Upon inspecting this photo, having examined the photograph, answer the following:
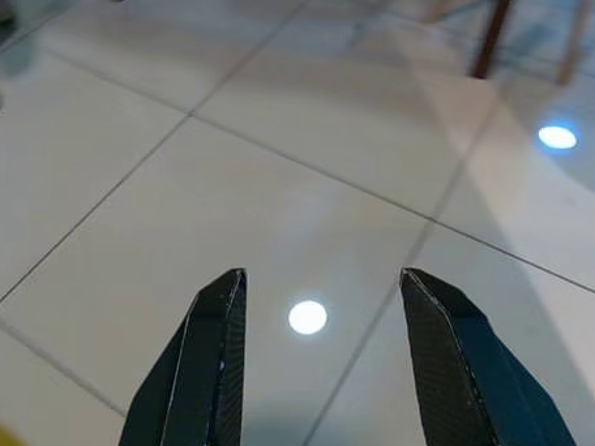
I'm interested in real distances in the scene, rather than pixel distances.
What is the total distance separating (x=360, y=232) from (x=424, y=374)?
2.814 feet

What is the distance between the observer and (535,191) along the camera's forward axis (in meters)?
0.995

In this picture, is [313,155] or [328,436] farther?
[313,155]

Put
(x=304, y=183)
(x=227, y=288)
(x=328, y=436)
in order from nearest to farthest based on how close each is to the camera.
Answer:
1. (x=227, y=288)
2. (x=328, y=436)
3. (x=304, y=183)

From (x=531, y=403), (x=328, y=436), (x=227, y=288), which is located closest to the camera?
(x=531, y=403)

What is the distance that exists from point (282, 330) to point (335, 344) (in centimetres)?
8.7

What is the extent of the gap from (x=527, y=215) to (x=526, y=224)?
21 millimetres

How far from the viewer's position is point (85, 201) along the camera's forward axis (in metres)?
1.005

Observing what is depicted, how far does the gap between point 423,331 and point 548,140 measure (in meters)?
1.092

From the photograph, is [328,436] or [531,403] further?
[328,436]

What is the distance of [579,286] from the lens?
887mm

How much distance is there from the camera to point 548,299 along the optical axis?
2.872ft

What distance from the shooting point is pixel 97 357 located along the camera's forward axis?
2.738ft

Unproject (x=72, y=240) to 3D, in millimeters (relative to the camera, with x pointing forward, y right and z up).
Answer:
(955, -410, -32)

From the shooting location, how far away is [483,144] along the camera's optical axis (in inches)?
41.97

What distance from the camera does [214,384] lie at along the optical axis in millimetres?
77

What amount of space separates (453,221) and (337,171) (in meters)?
0.234

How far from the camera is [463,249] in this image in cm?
92.8

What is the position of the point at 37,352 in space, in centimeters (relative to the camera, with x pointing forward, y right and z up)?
(84.3, -41.9, -20.9)

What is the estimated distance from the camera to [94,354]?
83.9 cm

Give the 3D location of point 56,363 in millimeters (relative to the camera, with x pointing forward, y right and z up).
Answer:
(834, -383, -223)

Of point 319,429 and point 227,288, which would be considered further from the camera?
point 319,429

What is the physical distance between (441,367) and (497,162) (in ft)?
3.360
